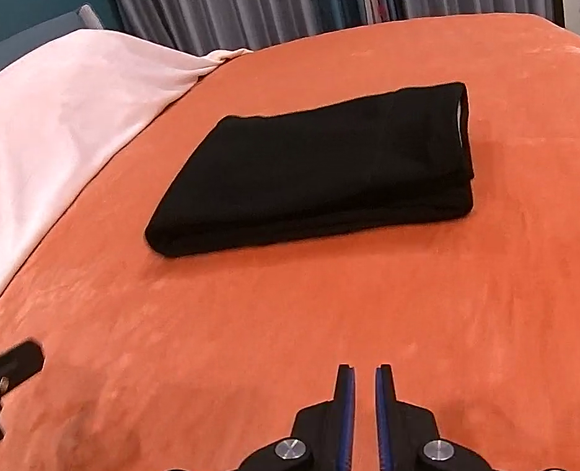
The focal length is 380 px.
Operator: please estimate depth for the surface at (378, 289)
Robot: Approximately 23.0 cm
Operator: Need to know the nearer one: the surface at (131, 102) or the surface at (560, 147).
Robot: The surface at (560, 147)
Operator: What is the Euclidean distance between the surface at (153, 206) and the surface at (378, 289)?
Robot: Approximately 33.8 cm
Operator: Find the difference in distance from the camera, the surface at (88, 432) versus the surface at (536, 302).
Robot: Approximately 3.2 cm
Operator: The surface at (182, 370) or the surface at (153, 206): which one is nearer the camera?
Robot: The surface at (182, 370)
